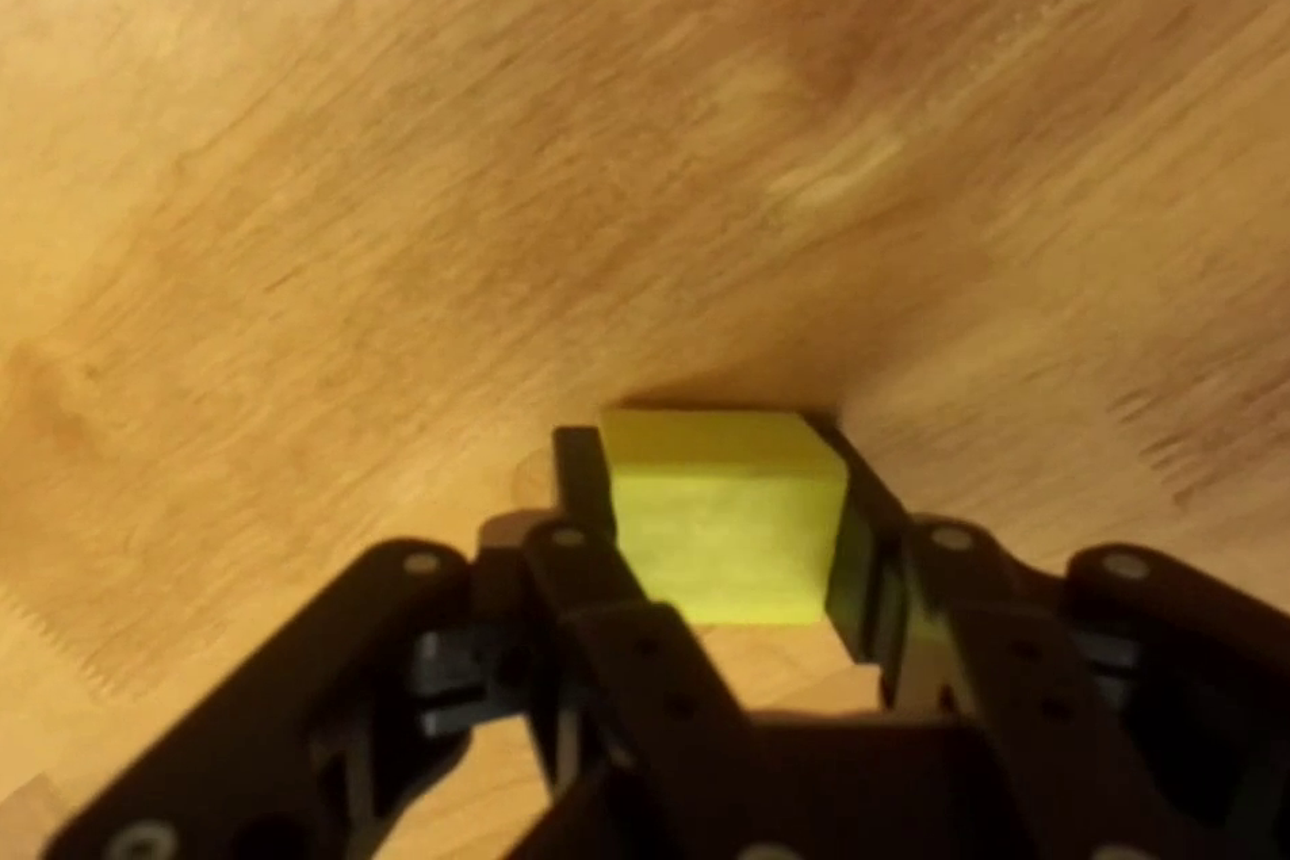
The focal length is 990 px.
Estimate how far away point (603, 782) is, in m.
0.087
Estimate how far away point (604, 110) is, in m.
0.154
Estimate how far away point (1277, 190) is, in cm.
13.6
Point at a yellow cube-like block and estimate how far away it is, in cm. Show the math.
Pixel: (728, 542)
Edge pixels: (722, 624), (724, 410)
Size in pixels = sqrt((724 - 722)^2 + (624 - 410)^2) = 214 px
Physical size: about 3.5 cm
Depth = focal length * physical size / size in pixels = 990 * 3.5 / 214 = 16.2 cm
